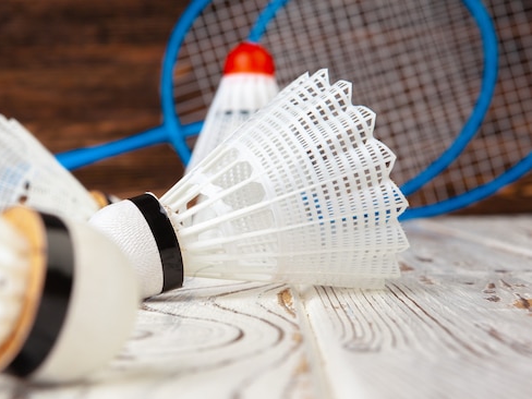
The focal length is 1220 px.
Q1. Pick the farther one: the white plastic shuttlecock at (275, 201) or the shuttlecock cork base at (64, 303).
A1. The white plastic shuttlecock.

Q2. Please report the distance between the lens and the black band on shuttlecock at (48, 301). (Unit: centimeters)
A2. 19.6 cm.

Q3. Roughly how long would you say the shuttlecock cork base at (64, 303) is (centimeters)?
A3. 2.6 cm.

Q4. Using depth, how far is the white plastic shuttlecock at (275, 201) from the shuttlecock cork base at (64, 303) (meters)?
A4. 0.110 m.

